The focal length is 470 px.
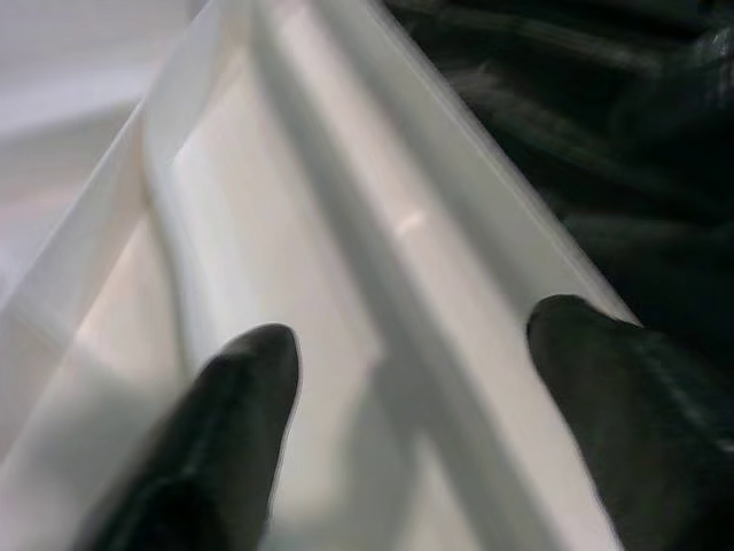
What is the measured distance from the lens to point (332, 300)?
0.16m

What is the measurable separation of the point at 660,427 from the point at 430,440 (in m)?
0.09

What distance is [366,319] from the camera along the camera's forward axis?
0.520 ft

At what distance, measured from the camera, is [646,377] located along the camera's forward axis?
0.07 meters

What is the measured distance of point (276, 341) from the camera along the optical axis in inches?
3.62

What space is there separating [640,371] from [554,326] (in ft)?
0.08

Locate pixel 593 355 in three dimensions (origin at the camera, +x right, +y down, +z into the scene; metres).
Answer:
(0.037, 0.013, 0.077)

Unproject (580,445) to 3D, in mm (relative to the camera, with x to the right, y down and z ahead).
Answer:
(36, 30, 80)

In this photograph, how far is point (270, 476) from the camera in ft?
0.25

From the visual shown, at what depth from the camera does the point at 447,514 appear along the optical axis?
0.13 m

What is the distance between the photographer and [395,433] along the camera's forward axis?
0.463 ft

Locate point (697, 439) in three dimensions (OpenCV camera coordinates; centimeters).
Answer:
(4.0, 2.0, 5.7)

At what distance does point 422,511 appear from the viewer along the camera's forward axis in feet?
0.43

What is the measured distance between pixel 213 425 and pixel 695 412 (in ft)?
0.21

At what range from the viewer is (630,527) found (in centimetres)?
6.7
